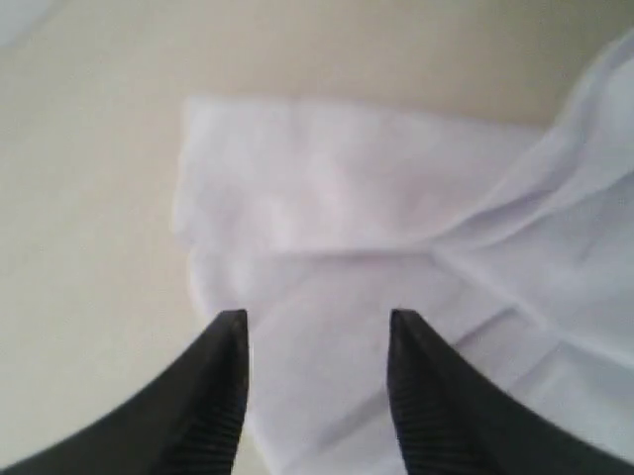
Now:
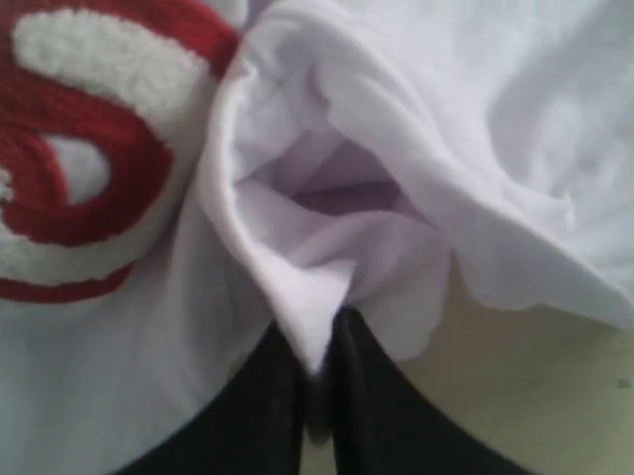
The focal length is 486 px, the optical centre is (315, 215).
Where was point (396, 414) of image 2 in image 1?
on the gripper
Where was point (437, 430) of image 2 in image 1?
on the gripper
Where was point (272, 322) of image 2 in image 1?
on the gripper
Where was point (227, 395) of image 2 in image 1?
on the gripper
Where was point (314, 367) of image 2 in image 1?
moved
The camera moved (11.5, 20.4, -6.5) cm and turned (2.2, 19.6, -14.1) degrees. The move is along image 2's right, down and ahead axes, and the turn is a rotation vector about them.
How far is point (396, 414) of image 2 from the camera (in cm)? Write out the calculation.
In image 1: it moves with the camera, so can't triangulate
Depth ≈ 7.4 cm
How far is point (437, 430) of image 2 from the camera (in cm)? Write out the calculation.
In image 1: it moves with the camera, so can't triangulate
Depth ≈ 6.9 cm
